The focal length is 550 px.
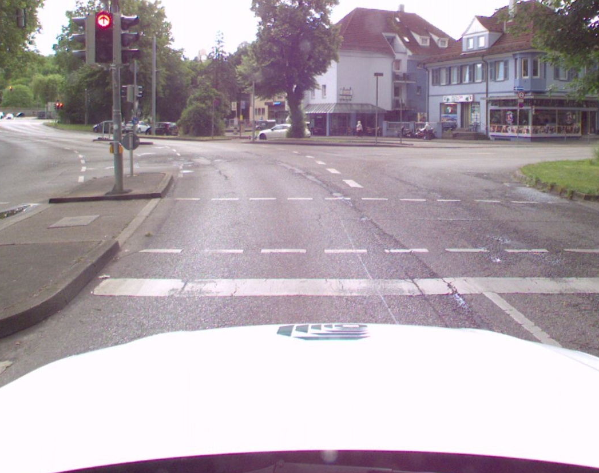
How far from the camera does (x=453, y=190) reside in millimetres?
11664

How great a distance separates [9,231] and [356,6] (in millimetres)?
58644

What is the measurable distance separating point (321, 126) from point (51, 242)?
57.4 m

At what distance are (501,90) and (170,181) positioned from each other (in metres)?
38.5

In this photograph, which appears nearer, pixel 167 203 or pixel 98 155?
pixel 167 203

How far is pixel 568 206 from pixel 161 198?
7.32 m

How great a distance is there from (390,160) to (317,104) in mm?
39982

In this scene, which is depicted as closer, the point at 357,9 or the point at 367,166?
the point at 367,166

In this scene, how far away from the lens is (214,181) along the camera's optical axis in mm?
13517

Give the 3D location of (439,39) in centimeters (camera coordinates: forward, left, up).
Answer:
(5947, -1590, 2179)

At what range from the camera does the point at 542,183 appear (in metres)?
12.4

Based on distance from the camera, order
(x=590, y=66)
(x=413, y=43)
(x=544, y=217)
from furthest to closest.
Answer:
(x=413, y=43), (x=590, y=66), (x=544, y=217)

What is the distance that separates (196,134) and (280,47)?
1075cm

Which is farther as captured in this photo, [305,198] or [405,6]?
[405,6]

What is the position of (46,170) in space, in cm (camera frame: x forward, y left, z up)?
(1686, 759, 199)

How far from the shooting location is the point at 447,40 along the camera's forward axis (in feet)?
196

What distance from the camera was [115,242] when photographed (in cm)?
642

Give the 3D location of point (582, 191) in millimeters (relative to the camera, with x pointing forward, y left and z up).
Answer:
(10660, -5471, 869)

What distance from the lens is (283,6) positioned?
103ft

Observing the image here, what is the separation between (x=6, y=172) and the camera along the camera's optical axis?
54.5 ft

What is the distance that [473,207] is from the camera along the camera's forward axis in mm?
9469

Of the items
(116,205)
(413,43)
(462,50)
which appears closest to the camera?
(116,205)

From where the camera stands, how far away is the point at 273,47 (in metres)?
38.4
